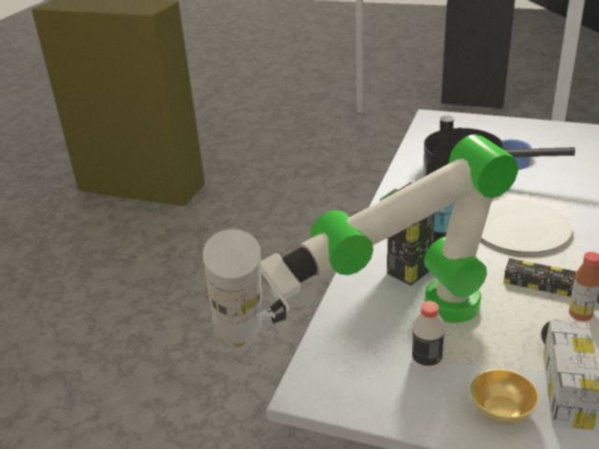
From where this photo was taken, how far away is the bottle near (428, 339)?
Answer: About 1.22 m.
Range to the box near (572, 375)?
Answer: It's about 1.12 m away.
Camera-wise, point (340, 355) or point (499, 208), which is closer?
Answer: Point (340, 355), I think.
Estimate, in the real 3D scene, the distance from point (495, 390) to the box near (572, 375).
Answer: I'd say 0.14 m.
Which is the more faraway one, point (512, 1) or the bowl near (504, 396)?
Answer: Looks like point (512, 1).
